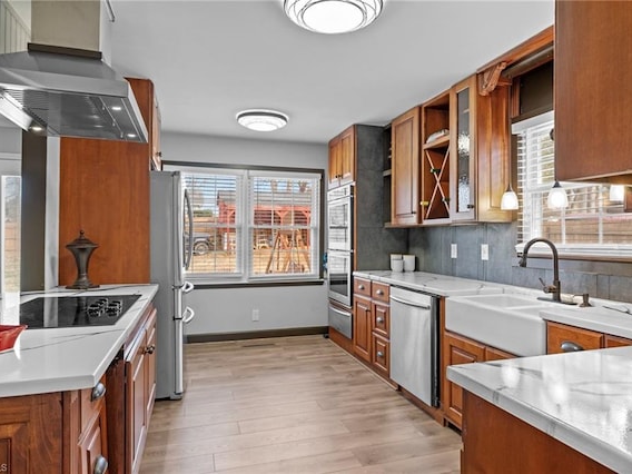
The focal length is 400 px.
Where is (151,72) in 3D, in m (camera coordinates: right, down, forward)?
(-1.18, -1.18, 2.88)

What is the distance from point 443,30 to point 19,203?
2857 millimetres

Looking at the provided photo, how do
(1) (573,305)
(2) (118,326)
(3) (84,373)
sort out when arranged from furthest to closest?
(1) (573,305), (2) (118,326), (3) (84,373)

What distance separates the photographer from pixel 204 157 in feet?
15.5

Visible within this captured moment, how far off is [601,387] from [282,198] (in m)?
4.38

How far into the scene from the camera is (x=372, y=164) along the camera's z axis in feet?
14.1

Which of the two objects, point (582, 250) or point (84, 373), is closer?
point (84, 373)

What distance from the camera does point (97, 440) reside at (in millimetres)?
1329

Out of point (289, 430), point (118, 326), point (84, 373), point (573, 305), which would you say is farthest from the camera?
point (289, 430)

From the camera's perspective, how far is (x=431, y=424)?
269 centimetres

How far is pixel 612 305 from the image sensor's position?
2.03 metres

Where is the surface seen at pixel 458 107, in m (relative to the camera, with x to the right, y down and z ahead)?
(1.09, -0.99, 3.05)

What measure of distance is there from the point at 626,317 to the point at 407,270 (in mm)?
2404

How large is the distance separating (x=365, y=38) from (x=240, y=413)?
102 inches

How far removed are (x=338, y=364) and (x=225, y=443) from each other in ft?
5.53

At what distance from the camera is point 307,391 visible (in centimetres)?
323

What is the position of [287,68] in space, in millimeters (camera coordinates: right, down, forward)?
(-199, -1178, 2805)

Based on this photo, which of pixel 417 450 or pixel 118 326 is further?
pixel 417 450

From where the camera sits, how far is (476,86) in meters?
2.84

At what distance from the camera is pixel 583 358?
1062 mm

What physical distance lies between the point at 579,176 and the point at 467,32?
6.01ft

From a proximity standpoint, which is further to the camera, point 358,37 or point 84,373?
point 358,37

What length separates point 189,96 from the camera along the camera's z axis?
132 inches
